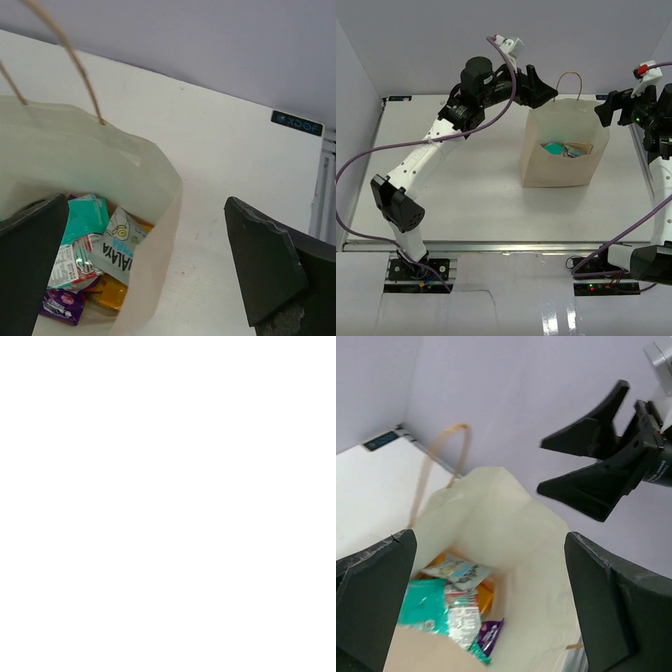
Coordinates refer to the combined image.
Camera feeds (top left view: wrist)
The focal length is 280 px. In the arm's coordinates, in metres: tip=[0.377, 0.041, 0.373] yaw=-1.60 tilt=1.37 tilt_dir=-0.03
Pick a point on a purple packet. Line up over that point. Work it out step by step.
Purple packet: at (59, 304)
Going straight down, the gripper lands at: (148, 228)
Error right in the image ≈ -0.123 m
Error up in the image ≈ -0.045 m
Image right, in the arm's axes = (cos(yaw), sin(yaw)) = (cos(-1.60), sin(-1.60)) = (-0.029, -1.000)
Image up, in the arm's axes = (-sin(yaw), cos(yaw)) = (1.000, -0.029)
Move = error right · image right + error up · image up = -0.123 · (-0.029, -1.000) + (-0.045) · (1.000, -0.029) = (-0.041, 0.124) m
Target = tip + move = (0.377, 0.041) + (-0.041, 0.124) = (0.336, 0.165) m
Length of the move = √((-0.041)² + 0.124²) = 0.131 m
Lined up before moving (within 0.02 m)? 0.131 ≥ 0.02, so no
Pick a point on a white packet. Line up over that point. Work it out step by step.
White packet: at (119, 241)
Going straight down, the gripper lands at: (148, 228)
Error right in the image ≈ -0.047 m
Error up in the image ≈ 0.036 m, after correcting for the viewing angle (in raw pixels, the point is below the landing spot)
Image right, in the arm's axes = (cos(yaw), sin(yaw)) = (cos(-1.60), sin(-1.60)) = (-0.029, -1.000)
Image up, in the arm's axes = (-sin(yaw), cos(yaw)) = (1.000, -0.029)
Move = error right · image right + error up · image up = -0.047 · (-0.029, -1.000) + 0.036 · (1.000, -0.029) = (0.037, 0.046) m
Target = tip + move = (0.377, 0.041) + (0.037, 0.046) = (0.414, 0.087) m
Length of the move = √(0.037² + 0.046²) = 0.059 m
Lined up before moving (within 0.02 m)? 0.059 ≥ 0.02, so no
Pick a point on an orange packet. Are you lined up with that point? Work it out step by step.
Orange packet: at (109, 290)
Going straight down, the gripper lands at: (148, 228)
Error right in the image ≈ -0.064 m
Error up in the image ≈ -0.024 m
Image right, in the arm's axes = (cos(yaw), sin(yaw)) = (cos(-1.60), sin(-1.60)) = (-0.029, -1.000)
Image up, in the arm's axes = (-sin(yaw), cos(yaw)) = (1.000, -0.029)
Move = error right · image right + error up · image up = -0.064 · (-0.029, -1.000) + (-0.024) · (1.000, -0.029) = (-0.022, 0.065) m
Target = tip + move = (0.377, 0.041) + (-0.022, 0.065) = (0.355, 0.106) m
Length of the move = √((-0.022)² + 0.065²) = 0.069 m
Lined up (within 0.02 m)? 0.069 ≥ 0.02, so no
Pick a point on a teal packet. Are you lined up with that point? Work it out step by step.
Teal packet: at (84, 217)
Going straight down, the gripper lands at: (148, 228)
Error right in the image ≈ -0.100 m
Error up in the image ≈ 0.070 m
Image right, in the arm's axes = (cos(yaw), sin(yaw)) = (cos(-1.60), sin(-1.60)) = (-0.029, -1.000)
Image up, in the arm's axes = (-sin(yaw), cos(yaw)) = (1.000, -0.029)
Move = error right · image right + error up · image up = -0.100 · (-0.029, -1.000) + 0.070 · (1.000, -0.029) = (0.073, 0.098) m
Target = tip + move = (0.377, 0.041) + (0.073, 0.098) = (0.450, 0.139) m
Length of the move = √(0.073² + 0.098²) = 0.122 m
Lined up (within 0.02 m)? 0.122 ≥ 0.02, so no
